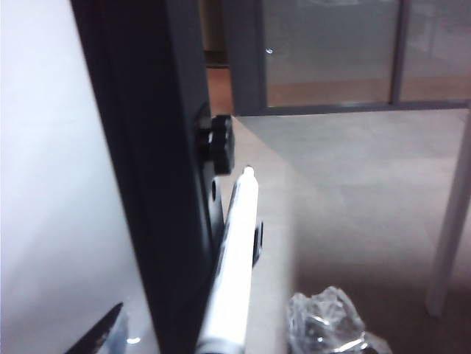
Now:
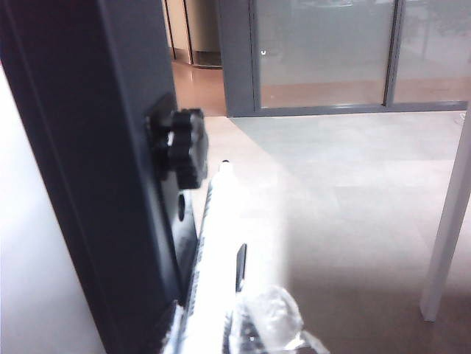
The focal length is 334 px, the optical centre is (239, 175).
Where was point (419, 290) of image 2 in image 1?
[424, 286]
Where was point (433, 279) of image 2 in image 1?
[438, 274]
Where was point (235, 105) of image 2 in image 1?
[242, 104]
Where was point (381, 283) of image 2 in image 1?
[387, 279]
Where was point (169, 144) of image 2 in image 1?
[209, 142]
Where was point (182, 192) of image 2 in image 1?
[215, 179]
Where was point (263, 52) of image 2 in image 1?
[269, 51]
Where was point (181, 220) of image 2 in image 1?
[213, 201]
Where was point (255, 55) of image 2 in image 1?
[261, 55]
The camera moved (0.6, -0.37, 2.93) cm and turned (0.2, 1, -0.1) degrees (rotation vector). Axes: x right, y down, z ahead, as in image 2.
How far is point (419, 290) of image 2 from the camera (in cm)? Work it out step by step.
Match in image 1: (424, 286)
Lens distortion: small
With the camera's turn undone = (424, 286) rotated by (-0.2, -1, 0.1) degrees = (416, 287)
Parallax in x = 416 − 419 = -3 px, too small to triangulate
Estimated depth ≈ 118.0 cm
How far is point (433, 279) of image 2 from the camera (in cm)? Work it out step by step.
Match in image 1: (438, 274)
Lens distortion: small
With the camera's turn undone = (438, 274) rotated by (-0.2, -1, 0.1) degrees = (430, 275)
Parallax in y = 275 − 279 = -4 px, too small to triangulate
Estimated depth ≈ 101.2 cm
